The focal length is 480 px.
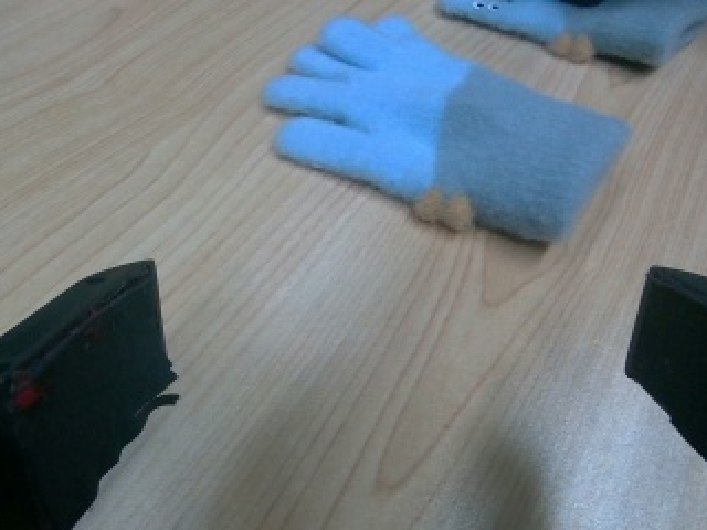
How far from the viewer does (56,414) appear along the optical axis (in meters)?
0.061

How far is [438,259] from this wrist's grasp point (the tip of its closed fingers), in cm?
3.9

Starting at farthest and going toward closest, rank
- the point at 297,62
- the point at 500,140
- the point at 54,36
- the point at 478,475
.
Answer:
the point at 54,36 > the point at 297,62 > the point at 500,140 > the point at 478,475

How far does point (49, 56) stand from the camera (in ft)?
0.697

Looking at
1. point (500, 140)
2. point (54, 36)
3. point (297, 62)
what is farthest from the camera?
point (54, 36)

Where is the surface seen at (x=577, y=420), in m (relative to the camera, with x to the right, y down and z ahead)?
(0.056, 0.039, 0.118)

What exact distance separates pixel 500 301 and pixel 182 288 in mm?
93

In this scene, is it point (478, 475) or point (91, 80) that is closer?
point (478, 475)

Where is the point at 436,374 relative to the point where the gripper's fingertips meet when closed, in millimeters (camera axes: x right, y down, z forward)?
(13, 21, 12)

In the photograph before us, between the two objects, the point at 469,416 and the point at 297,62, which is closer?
the point at 469,416

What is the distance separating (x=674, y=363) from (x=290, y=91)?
6.10 inches

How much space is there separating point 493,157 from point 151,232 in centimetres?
11.1

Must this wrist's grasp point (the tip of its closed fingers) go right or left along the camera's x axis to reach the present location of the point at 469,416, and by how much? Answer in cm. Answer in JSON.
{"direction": "right", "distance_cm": 2.0}

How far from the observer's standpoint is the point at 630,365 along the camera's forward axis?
89 millimetres

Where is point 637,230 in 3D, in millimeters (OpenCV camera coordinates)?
(92, -11, 154)

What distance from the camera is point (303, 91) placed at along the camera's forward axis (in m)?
0.182

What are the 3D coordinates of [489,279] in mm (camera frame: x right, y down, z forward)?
(40, 4, 143)

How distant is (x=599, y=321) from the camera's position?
13.5cm

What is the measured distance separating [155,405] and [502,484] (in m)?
0.085

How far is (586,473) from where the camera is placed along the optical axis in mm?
111

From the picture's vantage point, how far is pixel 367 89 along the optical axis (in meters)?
0.178

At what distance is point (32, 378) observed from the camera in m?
0.057

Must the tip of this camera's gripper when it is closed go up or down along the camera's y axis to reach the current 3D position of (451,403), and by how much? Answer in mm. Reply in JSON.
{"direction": "down", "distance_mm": 27}

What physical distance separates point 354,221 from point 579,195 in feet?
0.223

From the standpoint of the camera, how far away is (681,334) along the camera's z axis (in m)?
0.076

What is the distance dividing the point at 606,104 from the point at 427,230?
0.340 ft

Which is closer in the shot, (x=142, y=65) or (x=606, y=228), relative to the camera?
(x=606, y=228)
